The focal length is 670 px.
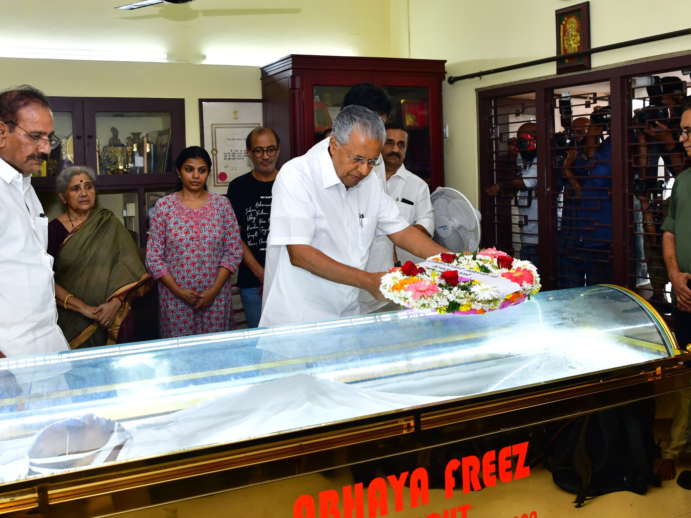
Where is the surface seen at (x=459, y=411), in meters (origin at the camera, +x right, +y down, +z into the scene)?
(0.30, 0.40, 1.80)

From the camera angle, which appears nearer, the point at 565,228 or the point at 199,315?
the point at 199,315

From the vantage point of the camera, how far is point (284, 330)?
6.95 feet

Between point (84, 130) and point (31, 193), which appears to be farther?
point (84, 130)

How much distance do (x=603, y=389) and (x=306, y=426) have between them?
96 cm

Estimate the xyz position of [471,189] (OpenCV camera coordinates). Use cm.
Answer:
(93, -52, 512)

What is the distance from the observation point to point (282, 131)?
15.5ft

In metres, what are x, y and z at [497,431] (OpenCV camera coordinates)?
(0.41, 0.47, 1.86)

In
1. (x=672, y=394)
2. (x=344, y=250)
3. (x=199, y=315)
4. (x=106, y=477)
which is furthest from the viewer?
(x=199, y=315)

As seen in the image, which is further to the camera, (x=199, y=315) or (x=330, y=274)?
(x=199, y=315)

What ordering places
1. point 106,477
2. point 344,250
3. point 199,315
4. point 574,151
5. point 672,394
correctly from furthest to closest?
point 574,151
point 199,315
point 344,250
point 672,394
point 106,477

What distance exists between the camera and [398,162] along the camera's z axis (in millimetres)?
3852

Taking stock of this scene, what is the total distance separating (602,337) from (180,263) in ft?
6.94

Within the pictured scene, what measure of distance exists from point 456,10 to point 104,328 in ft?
11.5

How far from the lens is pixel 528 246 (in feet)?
15.5

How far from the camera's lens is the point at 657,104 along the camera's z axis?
3813mm

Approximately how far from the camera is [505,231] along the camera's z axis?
16.1 ft

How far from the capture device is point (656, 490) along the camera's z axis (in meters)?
2.16

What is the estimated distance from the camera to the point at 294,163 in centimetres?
256

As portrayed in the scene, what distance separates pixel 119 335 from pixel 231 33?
8.77 ft

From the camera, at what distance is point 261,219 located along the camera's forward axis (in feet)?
13.0

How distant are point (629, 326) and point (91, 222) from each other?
8.46 ft

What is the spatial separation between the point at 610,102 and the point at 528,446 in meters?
2.77
